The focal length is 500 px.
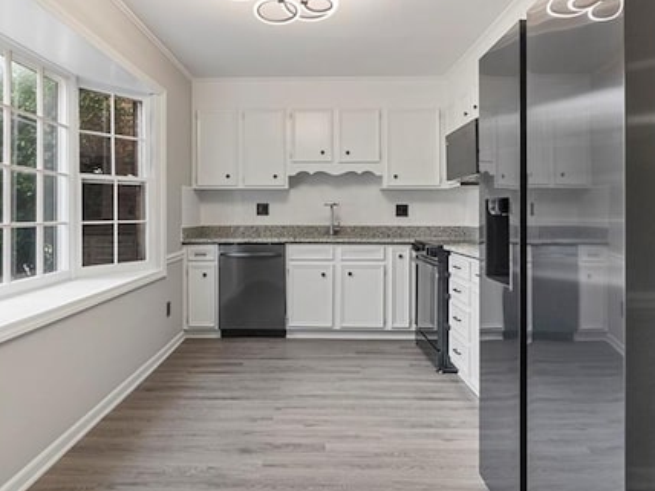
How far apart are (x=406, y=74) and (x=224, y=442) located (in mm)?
3587

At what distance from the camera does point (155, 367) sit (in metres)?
3.75

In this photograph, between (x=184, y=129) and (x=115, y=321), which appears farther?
(x=184, y=129)

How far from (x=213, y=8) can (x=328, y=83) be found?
1.90 m

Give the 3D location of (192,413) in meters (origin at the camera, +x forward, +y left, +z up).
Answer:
(2.88, 0.78, -0.96)

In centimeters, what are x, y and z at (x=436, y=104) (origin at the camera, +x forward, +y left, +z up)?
(477, -103, 134)

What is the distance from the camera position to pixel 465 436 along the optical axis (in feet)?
8.72

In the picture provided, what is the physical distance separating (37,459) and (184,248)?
99.5 inches

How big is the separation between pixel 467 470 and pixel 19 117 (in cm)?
287

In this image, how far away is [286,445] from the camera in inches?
98.8

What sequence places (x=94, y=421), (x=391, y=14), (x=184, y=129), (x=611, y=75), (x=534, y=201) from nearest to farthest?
1. (x=611, y=75)
2. (x=534, y=201)
3. (x=94, y=421)
4. (x=391, y=14)
5. (x=184, y=129)

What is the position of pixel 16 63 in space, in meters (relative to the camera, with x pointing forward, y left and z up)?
(2.61, 1.68, 0.98)

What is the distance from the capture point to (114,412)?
2896mm

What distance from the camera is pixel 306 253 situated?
4.60 meters

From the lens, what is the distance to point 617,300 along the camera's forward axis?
1140 mm

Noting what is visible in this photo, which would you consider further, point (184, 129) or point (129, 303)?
point (184, 129)

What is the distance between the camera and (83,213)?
328 cm

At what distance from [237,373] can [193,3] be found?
2.48 meters

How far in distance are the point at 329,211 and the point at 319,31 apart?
198 centimetres

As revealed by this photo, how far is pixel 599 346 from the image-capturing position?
4.02ft

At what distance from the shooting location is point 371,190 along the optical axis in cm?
509

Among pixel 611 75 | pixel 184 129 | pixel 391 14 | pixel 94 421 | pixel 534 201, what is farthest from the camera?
pixel 184 129
